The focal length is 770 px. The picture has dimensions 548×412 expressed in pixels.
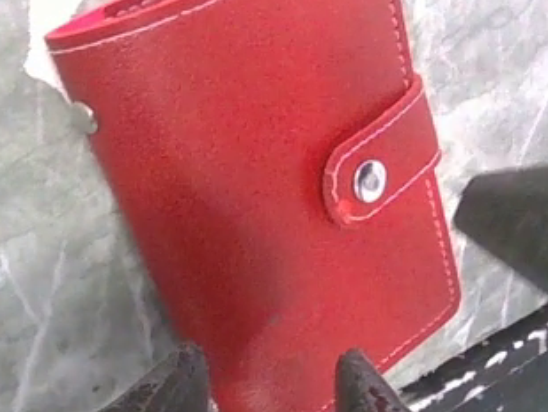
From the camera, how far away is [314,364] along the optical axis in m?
0.183

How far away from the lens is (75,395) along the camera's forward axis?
16.8 cm

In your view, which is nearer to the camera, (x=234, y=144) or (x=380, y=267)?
(x=234, y=144)

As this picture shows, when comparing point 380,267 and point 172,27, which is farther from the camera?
point 380,267

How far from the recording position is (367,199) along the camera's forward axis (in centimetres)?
17.8

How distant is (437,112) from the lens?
216 mm

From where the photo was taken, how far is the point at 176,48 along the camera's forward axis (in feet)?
0.493

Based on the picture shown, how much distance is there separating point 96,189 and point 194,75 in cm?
3.3

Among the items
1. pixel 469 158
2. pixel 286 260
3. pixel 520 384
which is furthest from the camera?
pixel 520 384

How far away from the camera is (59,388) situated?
0.166 m

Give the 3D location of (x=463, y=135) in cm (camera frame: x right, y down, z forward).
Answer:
(5.5, -2.0, 22.4)

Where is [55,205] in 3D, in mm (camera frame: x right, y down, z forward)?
(-45, 0, 160)

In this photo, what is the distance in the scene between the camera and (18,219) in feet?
0.513

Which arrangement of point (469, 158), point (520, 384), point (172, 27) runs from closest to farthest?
point (172, 27)
point (469, 158)
point (520, 384)

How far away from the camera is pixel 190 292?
166mm

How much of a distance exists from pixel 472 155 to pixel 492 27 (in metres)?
0.037

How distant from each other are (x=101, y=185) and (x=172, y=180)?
0.018 meters

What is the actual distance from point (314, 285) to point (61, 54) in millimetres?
74

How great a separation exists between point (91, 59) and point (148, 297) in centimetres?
5.6

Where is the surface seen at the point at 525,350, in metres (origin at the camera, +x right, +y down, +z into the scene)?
(0.086, 0.050, 0.256)

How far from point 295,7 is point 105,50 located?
0.132ft

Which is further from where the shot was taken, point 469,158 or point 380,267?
point 469,158

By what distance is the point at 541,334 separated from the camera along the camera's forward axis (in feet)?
0.851
